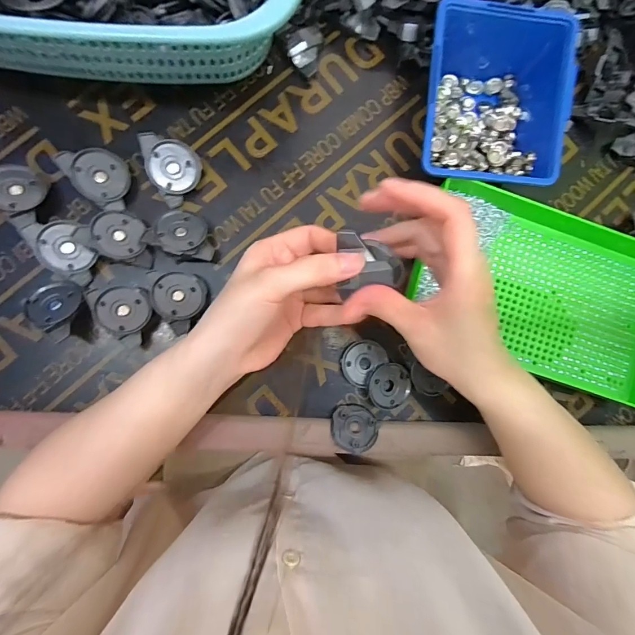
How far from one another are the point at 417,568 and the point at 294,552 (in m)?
0.09

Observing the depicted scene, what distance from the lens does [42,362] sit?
311 mm

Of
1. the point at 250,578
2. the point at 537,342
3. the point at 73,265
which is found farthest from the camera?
the point at 537,342

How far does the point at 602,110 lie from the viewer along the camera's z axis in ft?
1.17

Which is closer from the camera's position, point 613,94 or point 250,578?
point 250,578

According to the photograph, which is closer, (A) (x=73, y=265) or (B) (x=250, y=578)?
(B) (x=250, y=578)

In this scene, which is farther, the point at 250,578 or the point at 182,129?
the point at 182,129

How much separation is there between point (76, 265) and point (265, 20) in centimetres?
24.3

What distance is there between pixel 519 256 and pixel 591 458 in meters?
0.18

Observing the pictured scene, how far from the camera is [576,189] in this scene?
14.42 inches

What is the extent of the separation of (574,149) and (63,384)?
540mm

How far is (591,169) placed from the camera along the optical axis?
369 millimetres

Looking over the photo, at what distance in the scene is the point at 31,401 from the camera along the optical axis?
311mm

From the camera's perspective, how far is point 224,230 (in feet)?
1.08

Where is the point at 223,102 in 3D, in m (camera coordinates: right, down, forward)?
(-0.089, -0.203, 0.338)

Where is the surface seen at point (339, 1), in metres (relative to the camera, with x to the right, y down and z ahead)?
(0.020, -0.287, 0.325)

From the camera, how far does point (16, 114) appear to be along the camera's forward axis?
1.053 feet

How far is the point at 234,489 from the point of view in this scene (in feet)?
1.24

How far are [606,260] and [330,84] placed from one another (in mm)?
320

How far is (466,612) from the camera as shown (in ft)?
0.75

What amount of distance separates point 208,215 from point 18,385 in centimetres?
22.2

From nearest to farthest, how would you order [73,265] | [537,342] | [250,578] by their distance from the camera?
[250,578] < [73,265] < [537,342]

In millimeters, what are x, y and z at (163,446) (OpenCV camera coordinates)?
(-113, 95, 263)
